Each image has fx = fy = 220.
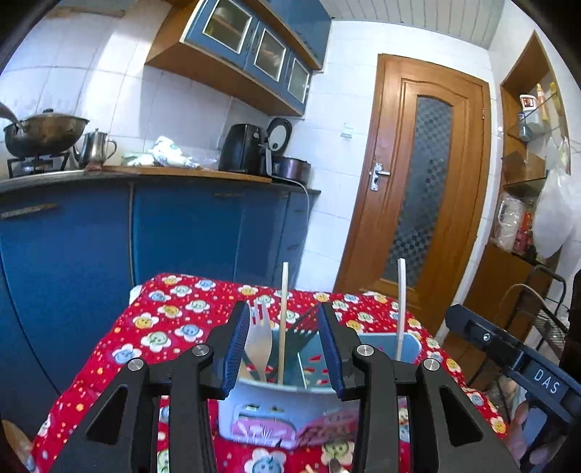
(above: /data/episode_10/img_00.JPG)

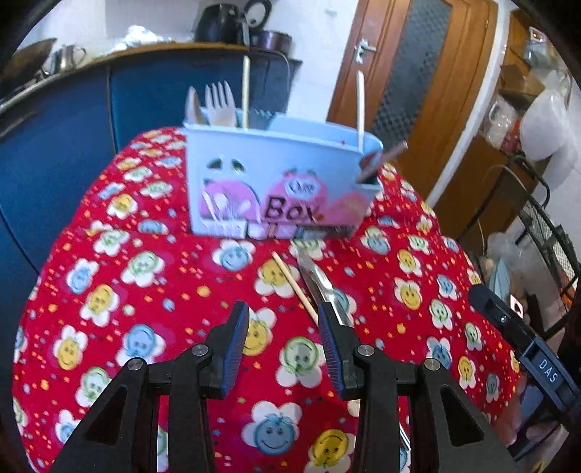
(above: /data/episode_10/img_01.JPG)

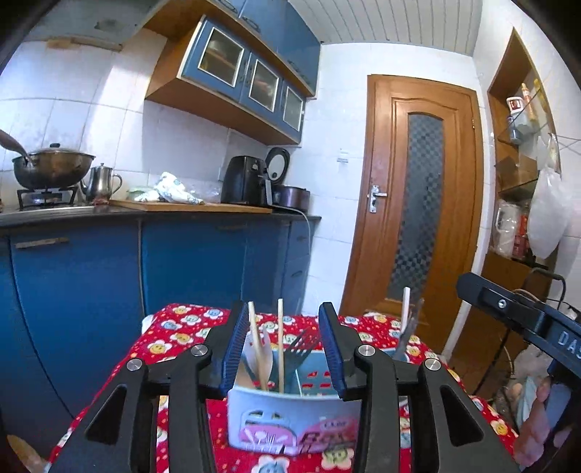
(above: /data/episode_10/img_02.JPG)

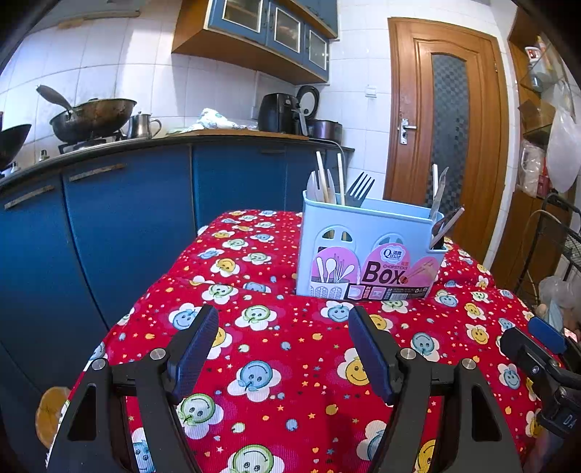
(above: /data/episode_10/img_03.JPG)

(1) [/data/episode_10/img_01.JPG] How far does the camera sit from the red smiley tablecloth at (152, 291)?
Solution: 16.0 cm.
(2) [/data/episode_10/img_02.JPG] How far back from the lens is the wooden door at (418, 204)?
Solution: 123.2 cm.
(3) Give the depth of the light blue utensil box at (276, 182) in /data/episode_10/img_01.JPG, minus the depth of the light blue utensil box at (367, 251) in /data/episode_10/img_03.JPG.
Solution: -4.7 cm.
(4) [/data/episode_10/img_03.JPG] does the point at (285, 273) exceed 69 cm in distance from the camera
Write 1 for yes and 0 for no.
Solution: 0
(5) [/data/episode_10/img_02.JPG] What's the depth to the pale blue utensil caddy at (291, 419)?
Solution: 15.3 cm.
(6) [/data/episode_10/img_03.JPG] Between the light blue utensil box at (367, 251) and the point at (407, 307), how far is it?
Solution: 8.8 cm.
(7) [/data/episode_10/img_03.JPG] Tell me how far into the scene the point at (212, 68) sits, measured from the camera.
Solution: 91.4 cm.
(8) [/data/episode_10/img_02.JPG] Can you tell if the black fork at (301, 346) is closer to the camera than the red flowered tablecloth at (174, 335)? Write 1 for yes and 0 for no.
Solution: 1
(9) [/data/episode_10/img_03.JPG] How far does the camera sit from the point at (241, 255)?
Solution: 33.4 cm.
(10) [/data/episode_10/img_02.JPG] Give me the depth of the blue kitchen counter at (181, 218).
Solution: 62.0 cm.
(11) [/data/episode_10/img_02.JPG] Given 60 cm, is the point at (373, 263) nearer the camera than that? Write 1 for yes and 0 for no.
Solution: 0
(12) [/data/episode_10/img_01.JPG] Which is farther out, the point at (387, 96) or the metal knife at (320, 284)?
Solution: The point at (387, 96).
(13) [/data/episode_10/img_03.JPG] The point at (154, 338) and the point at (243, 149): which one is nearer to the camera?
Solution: The point at (154, 338).
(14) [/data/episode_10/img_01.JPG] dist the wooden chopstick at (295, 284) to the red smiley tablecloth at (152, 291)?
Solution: 12.1 cm.
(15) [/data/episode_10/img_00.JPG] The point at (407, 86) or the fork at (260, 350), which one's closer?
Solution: The fork at (260, 350).
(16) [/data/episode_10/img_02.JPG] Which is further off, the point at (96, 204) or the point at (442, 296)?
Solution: The point at (442, 296).
